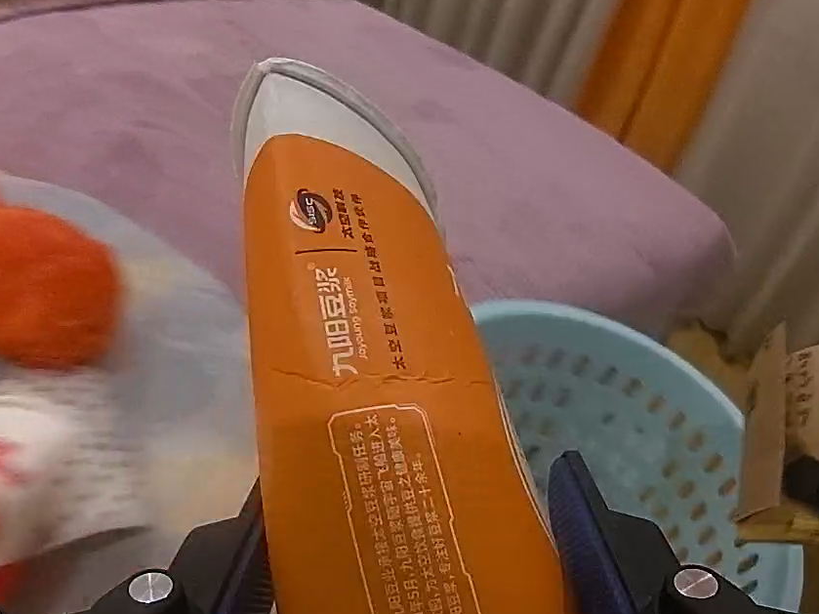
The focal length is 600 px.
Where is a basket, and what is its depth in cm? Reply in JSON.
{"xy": [633, 418], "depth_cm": 41.2}
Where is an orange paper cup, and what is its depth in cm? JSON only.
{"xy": [398, 457], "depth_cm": 9.8}
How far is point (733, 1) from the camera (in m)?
1.40
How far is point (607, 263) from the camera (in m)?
0.84
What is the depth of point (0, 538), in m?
0.13
